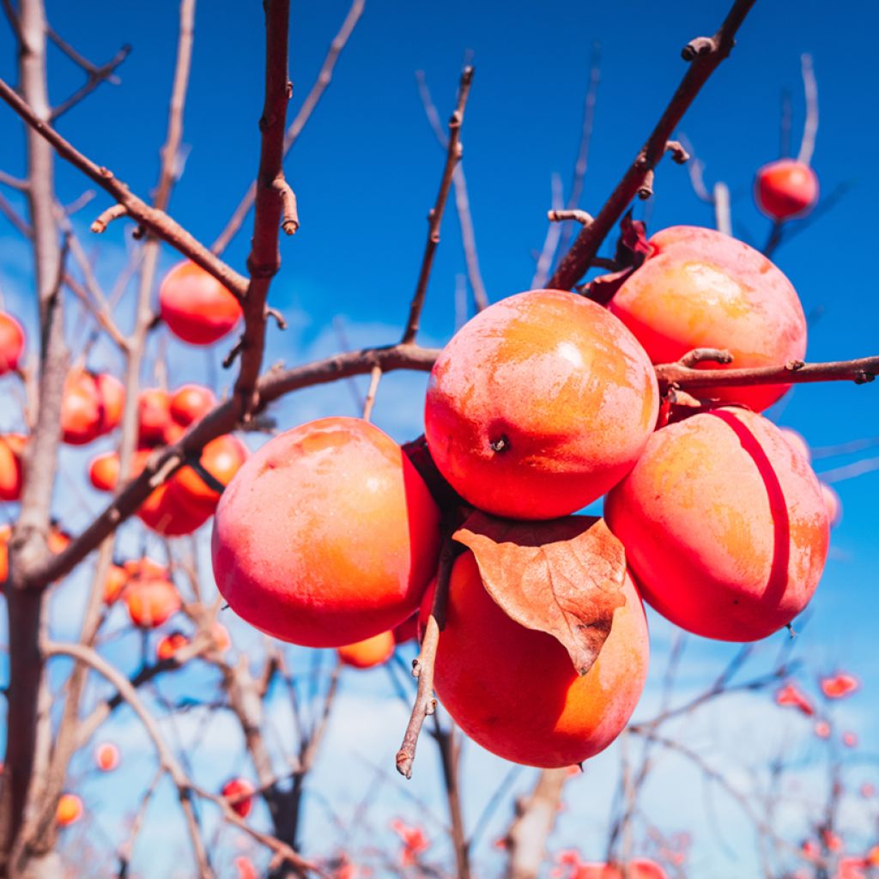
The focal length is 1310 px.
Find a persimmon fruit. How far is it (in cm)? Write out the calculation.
Pixel: (326, 536)
Opposite edges: (244, 618), (403, 454)
Apparent span = √((403 − 244)² + (618 − 454)²) = 228 px
Physical span ≈ 6.9 cm
Depth = focal length × physical span / apparent span = 1310 × 6.9 / 228 = 39.6 cm
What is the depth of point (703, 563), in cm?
37.7
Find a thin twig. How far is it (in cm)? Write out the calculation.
Pixel: (438, 207)
Opposite edges: (406, 343), (469, 67)
Apparent span = √((469 − 406)² + (343 − 67)²) = 283 px
Physical span ≈ 10.6 cm
Depth = focal length × physical span / apparent span = 1310 × 10.6 / 283 = 49.1 cm
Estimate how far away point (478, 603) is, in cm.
37.5
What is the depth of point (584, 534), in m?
0.38
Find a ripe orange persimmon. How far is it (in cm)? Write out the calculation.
Pixel: (539, 406)
Opposite edges: (445, 478), (630, 334)
Apparent span = √((630 − 445)² + (478 − 334)²) = 234 px
Physical span ≈ 6.7 cm
Depth = focal length × physical span / apparent span = 1310 × 6.7 / 234 = 37.5 cm
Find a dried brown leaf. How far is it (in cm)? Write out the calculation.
Pixel: (552, 576)
Opposite edges: (468, 519), (612, 618)
Apparent span = √((612 − 468)² + (618 − 519)²) = 175 px
Physical span ≈ 4.8 cm
Depth = focal length × physical span / apparent span = 1310 × 4.8 / 175 = 35.9 cm
